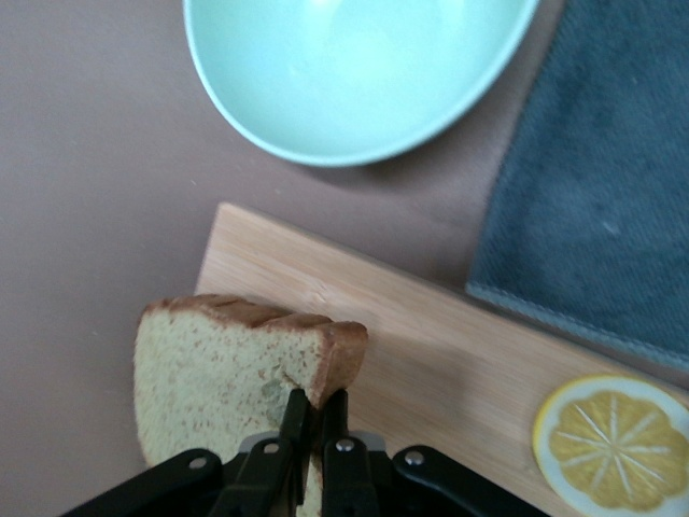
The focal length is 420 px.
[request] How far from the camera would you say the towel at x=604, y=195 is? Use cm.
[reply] Approximately 16.1 centimetres.
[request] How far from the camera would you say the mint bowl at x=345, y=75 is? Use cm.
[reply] Approximately 18.9 centimetres.
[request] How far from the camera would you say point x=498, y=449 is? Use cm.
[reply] Approximately 17.6 centimetres.
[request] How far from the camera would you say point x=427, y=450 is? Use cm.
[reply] Approximately 11.1 centimetres.
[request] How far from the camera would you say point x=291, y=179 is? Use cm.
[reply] Approximately 21.5 centimetres.
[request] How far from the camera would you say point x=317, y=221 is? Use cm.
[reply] Approximately 21.1 centimetres.
